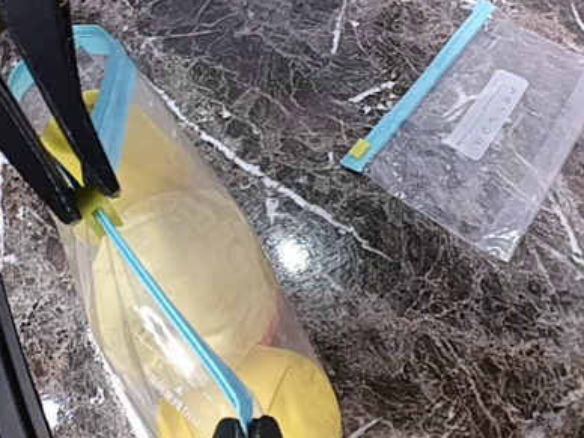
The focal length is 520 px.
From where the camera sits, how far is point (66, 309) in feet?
1.089

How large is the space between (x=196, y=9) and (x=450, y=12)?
0.795 ft

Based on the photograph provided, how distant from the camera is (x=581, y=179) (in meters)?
0.315

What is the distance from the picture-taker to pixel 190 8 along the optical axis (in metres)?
0.472

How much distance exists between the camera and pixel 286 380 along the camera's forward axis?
173mm

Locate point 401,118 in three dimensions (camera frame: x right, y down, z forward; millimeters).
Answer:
(79, -71, 359)

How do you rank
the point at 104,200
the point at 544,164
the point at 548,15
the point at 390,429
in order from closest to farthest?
1. the point at 104,200
2. the point at 390,429
3. the point at 544,164
4. the point at 548,15

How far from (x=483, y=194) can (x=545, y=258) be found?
0.192ft

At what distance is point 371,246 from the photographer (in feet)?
1.051

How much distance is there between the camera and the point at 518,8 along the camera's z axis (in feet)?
1.314

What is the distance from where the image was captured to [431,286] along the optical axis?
0.301 meters

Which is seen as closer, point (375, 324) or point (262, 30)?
point (375, 324)

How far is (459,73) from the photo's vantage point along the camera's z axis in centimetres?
37.4

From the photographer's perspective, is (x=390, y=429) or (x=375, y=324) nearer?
(x=390, y=429)

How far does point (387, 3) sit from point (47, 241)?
1.150 feet

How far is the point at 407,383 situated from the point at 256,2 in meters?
0.361

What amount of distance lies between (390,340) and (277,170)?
142 mm

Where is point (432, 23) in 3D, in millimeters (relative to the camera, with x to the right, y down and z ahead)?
(122, -164, 407)

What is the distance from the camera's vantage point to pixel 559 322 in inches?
10.82

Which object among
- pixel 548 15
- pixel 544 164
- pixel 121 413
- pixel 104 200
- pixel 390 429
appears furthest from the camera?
pixel 548 15

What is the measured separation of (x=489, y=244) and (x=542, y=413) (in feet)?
0.350

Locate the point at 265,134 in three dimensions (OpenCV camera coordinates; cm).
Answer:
(-1.9, -6.2, 37.8)
